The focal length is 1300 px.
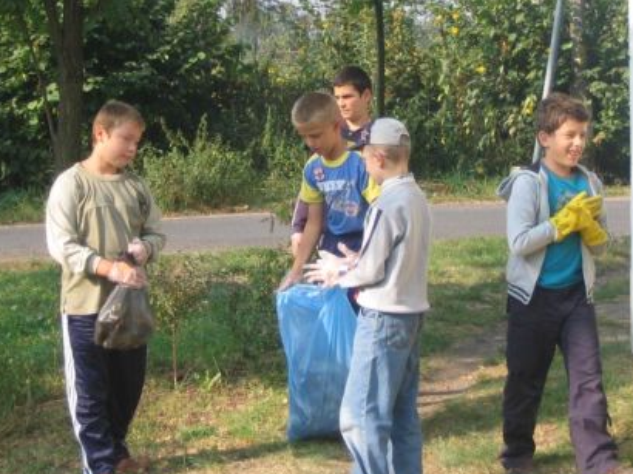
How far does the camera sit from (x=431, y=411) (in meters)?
6.81

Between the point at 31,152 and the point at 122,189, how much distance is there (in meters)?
14.1

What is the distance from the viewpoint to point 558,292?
17.8 feet

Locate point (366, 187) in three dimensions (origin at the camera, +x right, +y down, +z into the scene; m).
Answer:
(0.23, -0.23, 6.01)

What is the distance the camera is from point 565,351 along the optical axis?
5481 millimetres

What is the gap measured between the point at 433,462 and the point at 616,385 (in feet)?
5.15

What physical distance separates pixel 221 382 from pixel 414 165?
1437 cm

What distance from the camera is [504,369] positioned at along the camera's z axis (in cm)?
772

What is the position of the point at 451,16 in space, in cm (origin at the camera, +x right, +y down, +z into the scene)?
(220, -359, 2112)

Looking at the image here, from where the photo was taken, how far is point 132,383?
5.69 metres

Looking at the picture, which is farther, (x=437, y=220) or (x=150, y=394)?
(x=437, y=220)

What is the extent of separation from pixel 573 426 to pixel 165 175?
13.1 meters

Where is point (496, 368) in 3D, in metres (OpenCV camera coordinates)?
(1.08, 0.79, 7.80)

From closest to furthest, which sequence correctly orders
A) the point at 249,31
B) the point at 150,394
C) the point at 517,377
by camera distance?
the point at 517,377
the point at 150,394
the point at 249,31

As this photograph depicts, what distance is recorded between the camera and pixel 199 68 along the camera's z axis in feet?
67.2

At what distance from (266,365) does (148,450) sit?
5.17ft

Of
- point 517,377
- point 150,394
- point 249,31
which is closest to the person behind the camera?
point 517,377

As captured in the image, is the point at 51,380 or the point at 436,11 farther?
the point at 436,11

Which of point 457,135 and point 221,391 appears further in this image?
point 457,135

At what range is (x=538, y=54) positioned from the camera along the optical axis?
67.4ft

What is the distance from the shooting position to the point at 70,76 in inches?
339

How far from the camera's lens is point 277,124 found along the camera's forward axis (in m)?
20.6

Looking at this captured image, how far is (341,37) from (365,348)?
17.0 meters
